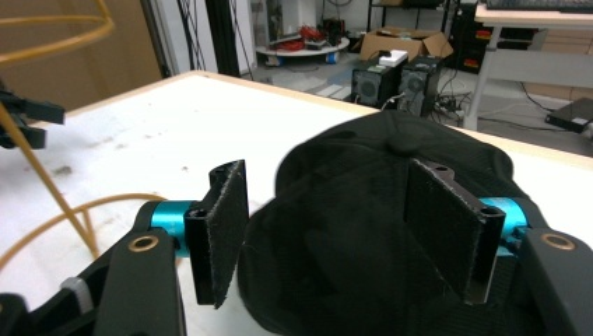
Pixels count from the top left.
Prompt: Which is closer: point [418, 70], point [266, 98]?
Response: point [266, 98]

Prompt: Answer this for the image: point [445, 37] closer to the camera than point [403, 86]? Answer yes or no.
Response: No.

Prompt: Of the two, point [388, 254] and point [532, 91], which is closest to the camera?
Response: point [388, 254]

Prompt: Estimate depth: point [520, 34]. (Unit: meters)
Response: 2.20

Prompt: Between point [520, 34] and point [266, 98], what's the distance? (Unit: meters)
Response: 2.53

